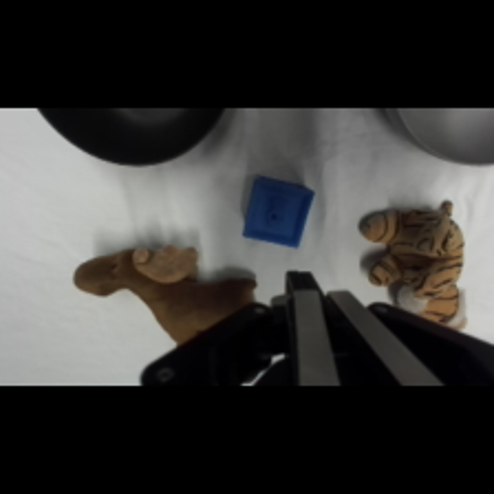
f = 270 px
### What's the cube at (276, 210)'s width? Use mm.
Roughly 56 millimeters.

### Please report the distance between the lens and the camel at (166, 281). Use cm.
26.3 centimeters, roughly.

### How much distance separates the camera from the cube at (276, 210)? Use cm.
That's 25.1 centimeters.

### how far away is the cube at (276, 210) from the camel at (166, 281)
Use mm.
Estimated: 128 millimeters.

